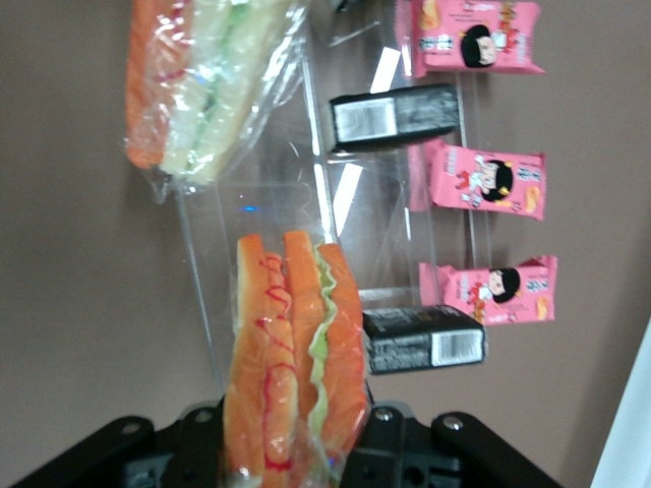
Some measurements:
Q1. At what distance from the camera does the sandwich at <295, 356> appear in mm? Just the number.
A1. 119

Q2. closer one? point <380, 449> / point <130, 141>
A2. point <380, 449>

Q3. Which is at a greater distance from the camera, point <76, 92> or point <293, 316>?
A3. point <76, 92>

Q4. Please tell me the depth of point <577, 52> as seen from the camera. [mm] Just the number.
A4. 386

